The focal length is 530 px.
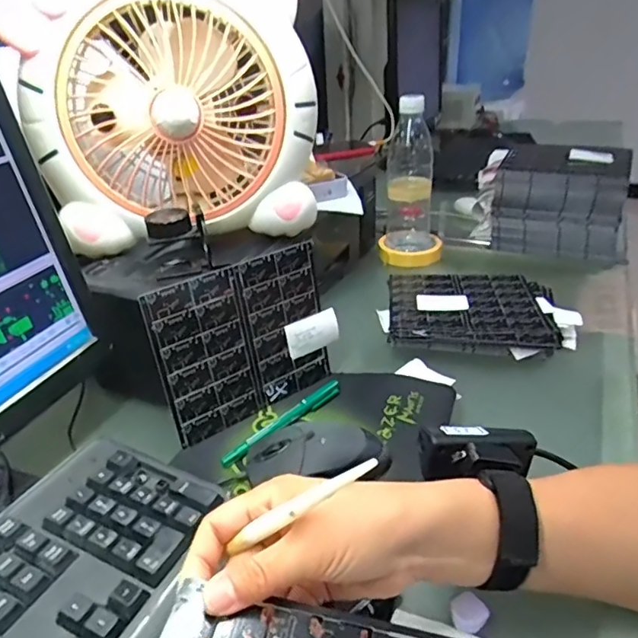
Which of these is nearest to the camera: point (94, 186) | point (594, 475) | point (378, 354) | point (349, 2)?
point (594, 475)

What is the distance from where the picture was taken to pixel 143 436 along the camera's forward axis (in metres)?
0.51

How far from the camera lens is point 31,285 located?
40.9 centimetres

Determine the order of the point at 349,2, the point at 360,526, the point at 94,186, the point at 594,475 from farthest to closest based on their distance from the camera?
1. the point at 349,2
2. the point at 94,186
3. the point at 594,475
4. the point at 360,526

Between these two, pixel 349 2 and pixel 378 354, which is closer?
pixel 378 354

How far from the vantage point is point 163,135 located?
0.46 metres

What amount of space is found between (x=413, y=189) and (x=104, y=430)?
516mm

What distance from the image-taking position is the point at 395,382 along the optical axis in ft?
1.67

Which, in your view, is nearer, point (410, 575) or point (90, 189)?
point (410, 575)

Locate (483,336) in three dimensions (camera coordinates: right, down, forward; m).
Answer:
(0.171, 0.019, 0.557)

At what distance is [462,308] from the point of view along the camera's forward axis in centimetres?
60.6

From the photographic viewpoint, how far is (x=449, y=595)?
1.068ft

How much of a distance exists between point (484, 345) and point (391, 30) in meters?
0.71

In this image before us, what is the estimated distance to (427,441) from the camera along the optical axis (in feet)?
1.13

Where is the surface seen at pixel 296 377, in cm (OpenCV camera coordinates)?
(-2.2, 5.7, 52.4)

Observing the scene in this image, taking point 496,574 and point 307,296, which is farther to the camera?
point 307,296

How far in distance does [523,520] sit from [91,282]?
39.7 cm

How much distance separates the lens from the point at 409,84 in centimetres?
140.6

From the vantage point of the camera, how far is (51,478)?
39.3cm

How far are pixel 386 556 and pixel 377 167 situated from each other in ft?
2.04

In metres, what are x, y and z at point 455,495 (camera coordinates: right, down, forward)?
(0.075, 0.096, 0.292)

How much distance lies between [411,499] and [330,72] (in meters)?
1.65

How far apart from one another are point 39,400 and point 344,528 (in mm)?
274
